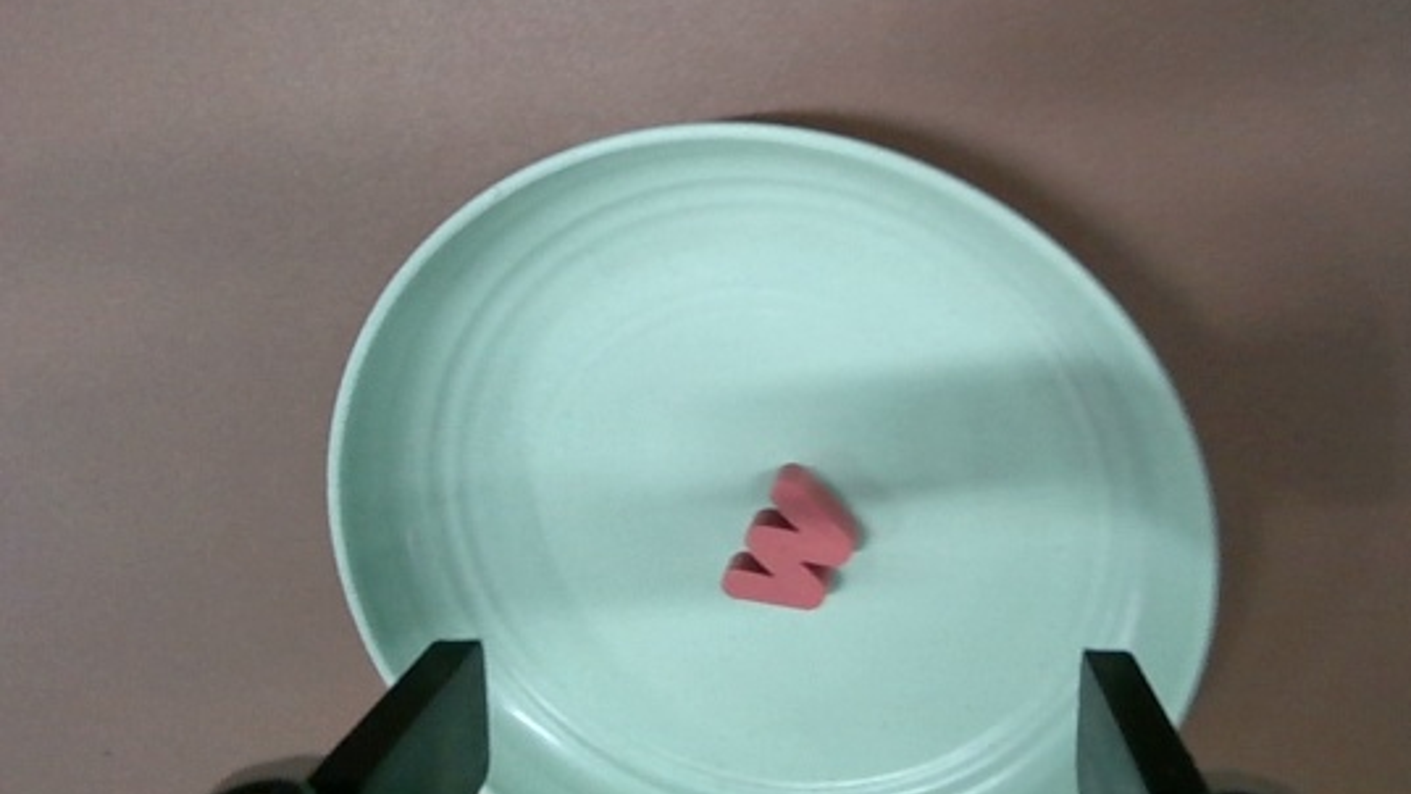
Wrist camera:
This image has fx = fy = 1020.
left or right: which way does the green plate @ (579, 361) go to reach the red lowercase letter?
right
I need the image direction: is the green plate @ (579, 361) up or down from the red lowercase letter in this shot?
up
Is the red lowercase letter too wide to grasp if the fingers open to 0.4 inches?
yes
